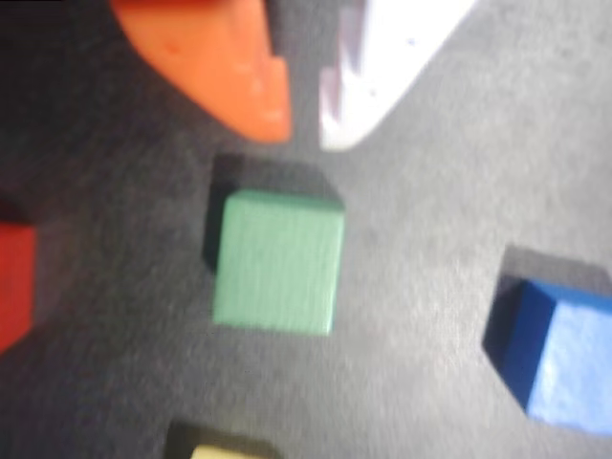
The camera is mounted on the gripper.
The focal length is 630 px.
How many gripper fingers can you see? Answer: I can see two gripper fingers.
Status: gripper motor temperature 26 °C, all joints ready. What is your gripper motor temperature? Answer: It's 26 °C.
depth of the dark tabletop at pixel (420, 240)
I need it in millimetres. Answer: 153
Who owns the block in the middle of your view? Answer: I can't tell who owns it from the photo.
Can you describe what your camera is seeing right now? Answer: I see several coloured blocks spread out on a dark grey surface, with an orange and a white gripper finger reaching in from the top.
